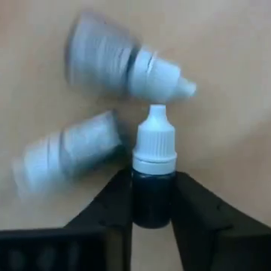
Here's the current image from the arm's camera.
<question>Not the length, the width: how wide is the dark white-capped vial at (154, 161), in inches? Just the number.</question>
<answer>0.6</answer>
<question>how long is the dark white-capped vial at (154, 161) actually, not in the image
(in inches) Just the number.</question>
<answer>1.8</answer>
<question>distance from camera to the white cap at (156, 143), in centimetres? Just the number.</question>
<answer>8.6</answer>
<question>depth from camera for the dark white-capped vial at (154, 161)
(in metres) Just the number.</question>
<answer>0.086</answer>
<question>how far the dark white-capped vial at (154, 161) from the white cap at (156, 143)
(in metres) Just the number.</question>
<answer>0.006</answer>
